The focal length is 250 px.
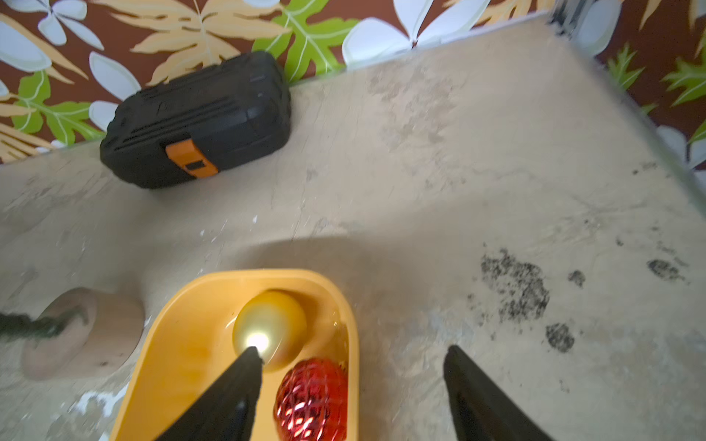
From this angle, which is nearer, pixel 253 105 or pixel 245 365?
pixel 245 365

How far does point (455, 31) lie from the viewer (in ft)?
1.299

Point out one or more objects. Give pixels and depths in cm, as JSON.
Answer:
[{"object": "black case", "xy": [195, 122], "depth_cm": 30.0}, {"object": "wooden disc", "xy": [85, 332], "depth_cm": 22.3}, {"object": "gold ornament", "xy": [269, 324], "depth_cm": 18.4}, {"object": "red ornament", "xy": [311, 393], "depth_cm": 16.0}]

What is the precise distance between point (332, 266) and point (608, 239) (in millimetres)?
241

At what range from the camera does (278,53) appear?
404mm

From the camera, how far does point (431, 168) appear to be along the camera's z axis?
0.910 ft

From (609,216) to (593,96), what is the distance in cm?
14.3

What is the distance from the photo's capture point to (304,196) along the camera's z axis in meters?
0.299

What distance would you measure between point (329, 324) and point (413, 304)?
0.076 metres

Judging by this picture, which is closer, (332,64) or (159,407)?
(159,407)

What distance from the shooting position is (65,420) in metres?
0.241

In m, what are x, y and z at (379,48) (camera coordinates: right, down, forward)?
(0.046, -0.266, 0.411)

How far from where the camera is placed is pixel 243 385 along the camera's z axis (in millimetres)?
82

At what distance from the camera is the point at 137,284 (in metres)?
0.296

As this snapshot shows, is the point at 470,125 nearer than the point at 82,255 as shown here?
Yes

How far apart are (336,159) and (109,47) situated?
403 millimetres

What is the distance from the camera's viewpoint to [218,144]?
0.305 m

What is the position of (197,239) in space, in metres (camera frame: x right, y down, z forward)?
(-0.191, 0.022, 0.306)
